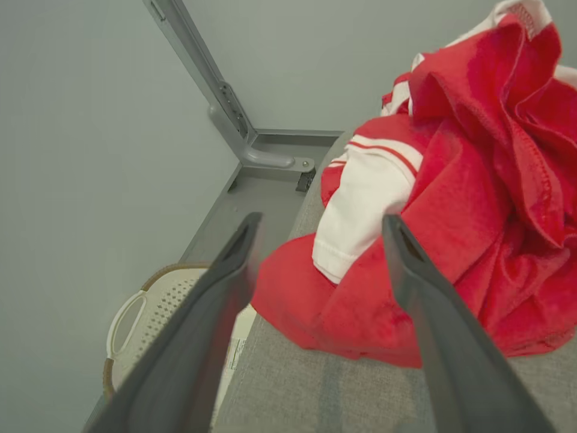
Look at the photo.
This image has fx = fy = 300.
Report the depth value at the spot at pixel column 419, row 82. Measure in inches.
It's about 6 in away.

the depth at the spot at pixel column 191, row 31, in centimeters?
Depth: 63 cm.

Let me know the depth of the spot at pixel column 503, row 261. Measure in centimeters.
Its depth is about 14 cm.

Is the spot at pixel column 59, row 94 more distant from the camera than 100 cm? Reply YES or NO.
NO

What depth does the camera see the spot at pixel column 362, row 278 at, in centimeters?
The spot at pixel column 362, row 278 sits about 15 cm away.

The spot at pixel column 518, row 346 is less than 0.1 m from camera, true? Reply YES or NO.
NO

